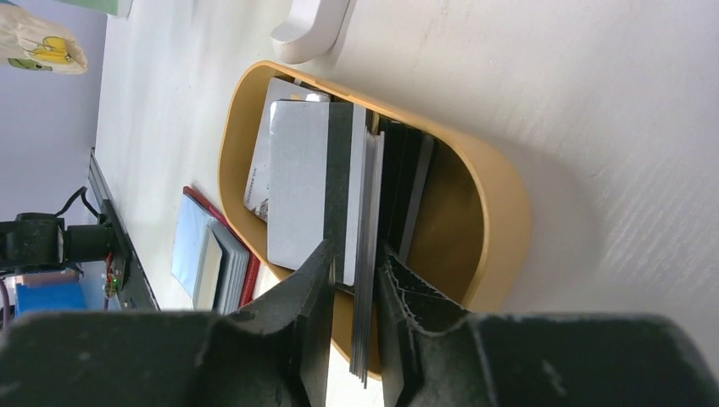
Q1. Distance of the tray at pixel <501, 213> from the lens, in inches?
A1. about 5 in

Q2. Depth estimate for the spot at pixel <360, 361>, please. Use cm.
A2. about 12 cm

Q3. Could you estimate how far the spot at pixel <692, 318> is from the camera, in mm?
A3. about 110 mm

